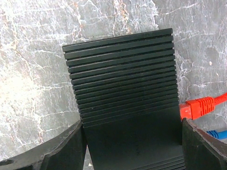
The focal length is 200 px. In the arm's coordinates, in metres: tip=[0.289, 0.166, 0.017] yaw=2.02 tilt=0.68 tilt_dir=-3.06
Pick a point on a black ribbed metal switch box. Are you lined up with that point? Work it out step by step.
Black ribbed metal switch box: at (122, 77)
Where the gripper would land if lowered straight down: (134, 123)
Offset right in the picture: about -0.012 m
Offset up in the picture: about 0.036 m
Picture right, in the arm's axes = (cos(yaw), sin(yaw)) = (cos(2.02), sin(2.02)) = (-0.434, 0.901)
Picture up, in the arm's axes = (-sin(yaw), cos(yaw)) = (-0.901, -0.434)
Move = offset right * picture right + offset up * picture up = -0.012 * (-0.434, 0.901) + 0.036 * (-0.901, -0.434) = (-0.027, -0.026) m
Goal = tip + move = (0.289, 0.166) + (-0.027, -0.026) = (0.262, 0.140) m
Length of the move = sqrt((-0.027)^2 + (-0.026)^2) = 0.037 m
Lined up (within 0.02 m)? 0.037 >= 0.02, so no
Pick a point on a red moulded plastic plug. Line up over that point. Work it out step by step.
Red moulded plastic plug: at (195, 108)
Where the gripper would land if lowered straight down: (134, 123)
Offset right in the picture: about 0.045 m
Offset up in the picture: about 0.010 m
Picture right, in the arm's axes = (cos(yaw), sin(yaw)) = (cos(2.02), sin(2.02)) = (-0.434, 0.901)
Picture up, in the arm's axes = (-sin(yaw), cos(yaw)) = (-0.901, -0.434)
Move = offset right * picture right + offset up * picture up = 0.045 * (-0.434, 0.901) + 0.010 * (-0.901, -0.434) = (-0.029, 0.036) m
Goal = tip + move = (0.289, 0.166) + (-0.029, 0.036) = (0.260, 0.202) m
Length of the move = sqrt((-0.029)^2 + 0.036^2) = 0.046 m
Lined up already (within 0.02 m)? 0.046 >= 0.02, so no
